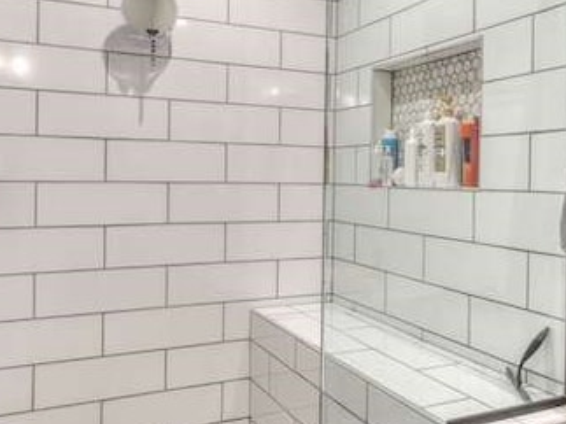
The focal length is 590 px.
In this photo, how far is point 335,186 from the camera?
1.89 metres

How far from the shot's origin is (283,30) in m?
2.21

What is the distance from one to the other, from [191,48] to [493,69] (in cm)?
108

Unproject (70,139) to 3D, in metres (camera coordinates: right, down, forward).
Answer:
(-0.68, -0.24, 1.95)

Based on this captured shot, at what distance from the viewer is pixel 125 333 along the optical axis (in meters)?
2.07

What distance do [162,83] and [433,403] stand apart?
1.36 meters

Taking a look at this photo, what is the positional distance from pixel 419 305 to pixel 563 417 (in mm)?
502

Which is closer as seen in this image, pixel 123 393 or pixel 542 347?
pixel 542 347

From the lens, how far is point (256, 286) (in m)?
2.23

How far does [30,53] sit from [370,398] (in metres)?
1.45

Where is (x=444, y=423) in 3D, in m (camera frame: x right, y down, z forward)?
(0.33, 0.43, 1.22)

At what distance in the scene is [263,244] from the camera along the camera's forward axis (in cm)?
224

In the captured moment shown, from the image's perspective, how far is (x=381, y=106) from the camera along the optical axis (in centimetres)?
178

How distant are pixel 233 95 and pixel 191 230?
0.51 meters

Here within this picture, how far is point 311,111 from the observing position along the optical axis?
2271 mm

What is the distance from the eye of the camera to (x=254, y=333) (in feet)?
7.24

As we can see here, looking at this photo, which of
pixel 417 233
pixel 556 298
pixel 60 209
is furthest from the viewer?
pixel 60 209

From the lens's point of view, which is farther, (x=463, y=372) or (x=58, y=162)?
(x=58, y=162)

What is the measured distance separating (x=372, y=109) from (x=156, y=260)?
908mm

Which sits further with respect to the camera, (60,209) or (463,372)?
(60,209)

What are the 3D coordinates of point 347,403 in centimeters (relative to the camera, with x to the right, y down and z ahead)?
(17, 50, 158)

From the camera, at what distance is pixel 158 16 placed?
1996 mm

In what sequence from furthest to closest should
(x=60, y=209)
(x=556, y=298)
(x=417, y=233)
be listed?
(x=60, y=209)
(x=417, y=233)
(x=556, y=298)
